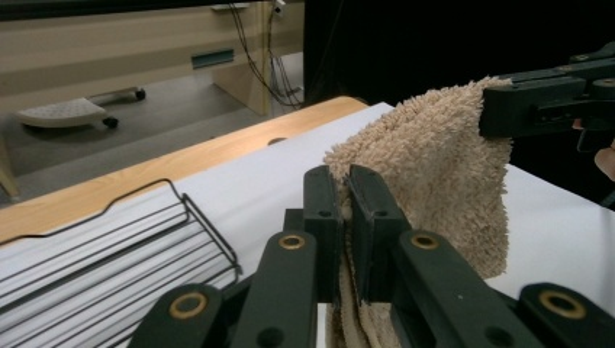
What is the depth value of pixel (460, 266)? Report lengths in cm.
6.0
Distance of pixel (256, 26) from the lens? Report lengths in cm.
150.6
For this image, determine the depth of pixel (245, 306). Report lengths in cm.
5.2
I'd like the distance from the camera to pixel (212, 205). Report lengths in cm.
39.2
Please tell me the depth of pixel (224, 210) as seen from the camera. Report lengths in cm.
38.6
